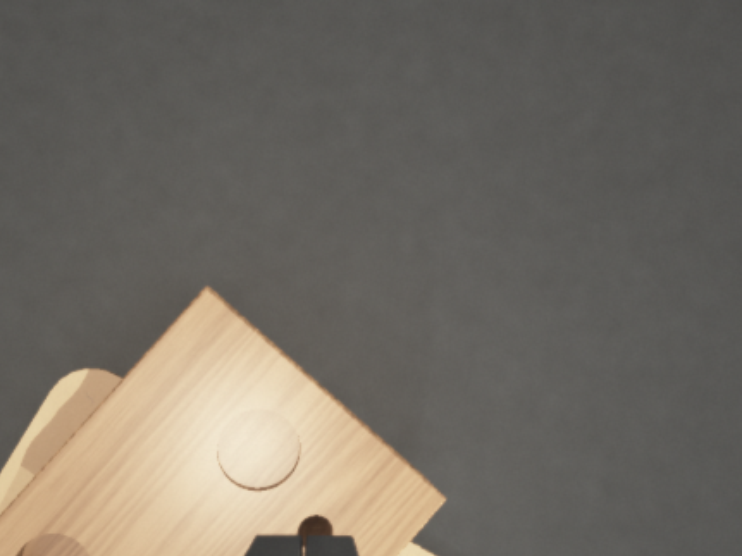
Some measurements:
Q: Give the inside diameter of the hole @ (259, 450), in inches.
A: ~0.8in.
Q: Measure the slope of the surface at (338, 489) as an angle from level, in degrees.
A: ~0 degrees.
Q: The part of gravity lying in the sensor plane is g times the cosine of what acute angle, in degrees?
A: ~79 degrees.
